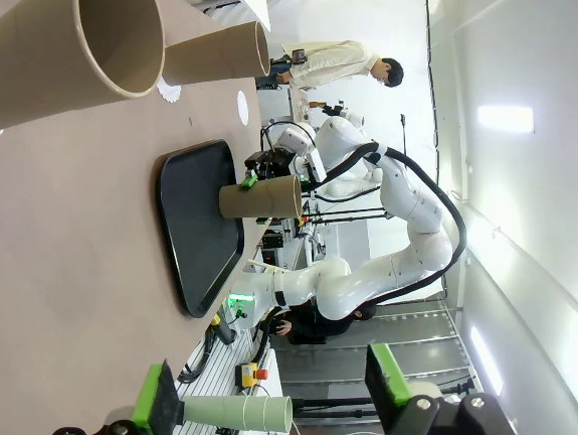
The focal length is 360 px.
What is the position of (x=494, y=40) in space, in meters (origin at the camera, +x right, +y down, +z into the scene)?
(1.848, -1.578, 2.624)

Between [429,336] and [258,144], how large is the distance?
374.2 centimetres

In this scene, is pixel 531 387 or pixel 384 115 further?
pixel 384 115

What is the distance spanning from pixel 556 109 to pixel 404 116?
1.79 m

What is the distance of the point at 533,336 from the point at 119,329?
297.2cm

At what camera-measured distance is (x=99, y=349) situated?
33.1 centimetres

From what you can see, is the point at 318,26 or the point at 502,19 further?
the point at 318,26

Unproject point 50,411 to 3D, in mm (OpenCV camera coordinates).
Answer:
(-213, 174, 243)

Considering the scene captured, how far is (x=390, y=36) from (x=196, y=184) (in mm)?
3288

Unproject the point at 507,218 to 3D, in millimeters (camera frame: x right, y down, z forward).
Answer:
(1952, -2, 2850)

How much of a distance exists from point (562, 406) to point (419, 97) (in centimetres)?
315.1

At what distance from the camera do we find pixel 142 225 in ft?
1.43

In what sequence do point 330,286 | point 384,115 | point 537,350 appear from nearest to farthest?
1. point 330,286
2. point 537,350
3. point 384,115

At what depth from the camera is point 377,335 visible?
4026mm

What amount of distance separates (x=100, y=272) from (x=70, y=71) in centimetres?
26.6

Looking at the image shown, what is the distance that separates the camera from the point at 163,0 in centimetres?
47.2

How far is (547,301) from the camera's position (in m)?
2.15

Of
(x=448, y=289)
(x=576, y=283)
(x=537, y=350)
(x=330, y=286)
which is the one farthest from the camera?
(x=448, y=289)

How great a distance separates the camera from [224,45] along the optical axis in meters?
0.47

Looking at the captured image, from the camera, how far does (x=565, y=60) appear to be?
66.99 inches

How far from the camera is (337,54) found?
238.1 centimetres

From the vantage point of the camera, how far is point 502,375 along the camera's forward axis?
108.61 inches

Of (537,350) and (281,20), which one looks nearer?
(537,350)
